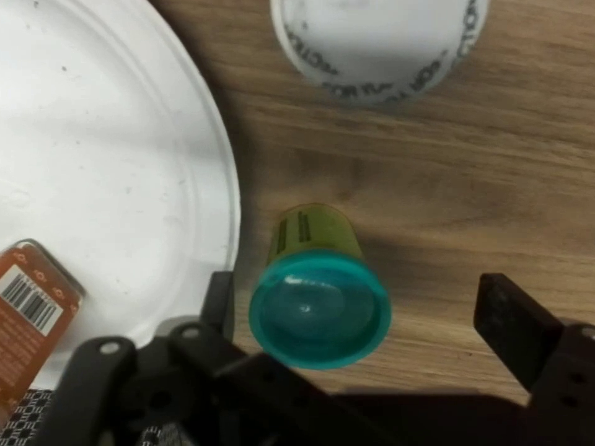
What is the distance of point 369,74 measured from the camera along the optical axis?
0.10 m

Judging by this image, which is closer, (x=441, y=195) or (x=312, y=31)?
(x=312, y=31)

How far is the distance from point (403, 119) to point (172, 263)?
0.391ft

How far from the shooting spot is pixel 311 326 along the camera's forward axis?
0.558ft

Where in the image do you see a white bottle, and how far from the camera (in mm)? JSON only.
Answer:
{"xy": [380, 48], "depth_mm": 94}

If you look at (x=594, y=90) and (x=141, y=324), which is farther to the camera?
(x=141, y=324)

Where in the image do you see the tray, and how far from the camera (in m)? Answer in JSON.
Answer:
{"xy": [119, 118], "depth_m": 0.181}

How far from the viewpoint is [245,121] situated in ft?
0.61

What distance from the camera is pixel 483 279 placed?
0.16 metres

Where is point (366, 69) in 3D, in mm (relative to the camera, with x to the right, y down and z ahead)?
(14, -32, 95)

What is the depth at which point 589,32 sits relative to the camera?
0.17 metres

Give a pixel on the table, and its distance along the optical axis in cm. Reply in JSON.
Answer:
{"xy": [555, 179], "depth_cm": 20.0}

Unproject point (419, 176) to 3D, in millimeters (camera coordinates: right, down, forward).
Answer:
(52, -20, 199)

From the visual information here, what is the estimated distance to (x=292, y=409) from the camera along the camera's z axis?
0.270ft

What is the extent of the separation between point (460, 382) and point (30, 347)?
0.715ft

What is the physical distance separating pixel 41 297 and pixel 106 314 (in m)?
0.04

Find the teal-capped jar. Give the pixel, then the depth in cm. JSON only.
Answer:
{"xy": [314, 288], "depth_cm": 16.2}

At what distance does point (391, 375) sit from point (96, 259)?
168mm

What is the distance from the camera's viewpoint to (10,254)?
0.20 metres

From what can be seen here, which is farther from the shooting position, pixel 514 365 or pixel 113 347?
pixel 514 365

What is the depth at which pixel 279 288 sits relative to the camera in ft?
0.53
